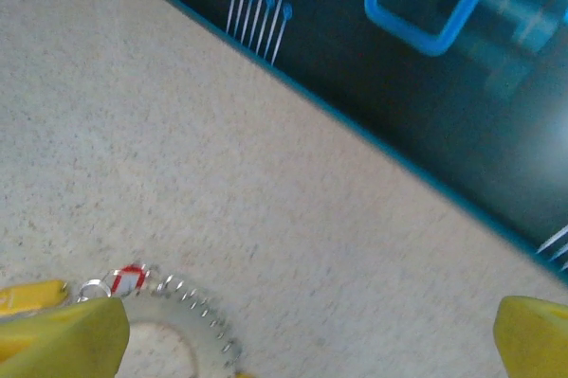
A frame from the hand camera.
Query: The yellow-tagged key located at (43, 295) on the left side of the tool?
Result: yes
Query: Please find the distance between the red tag located at (131, 278) and the gripper's fingertips.
Result: approximately 273 millimetres
Query: How far does the TCP still need to travel forward to reach the level of the yellow-tagged key located at (43, 295)?
Result: approximately 143 millimetres
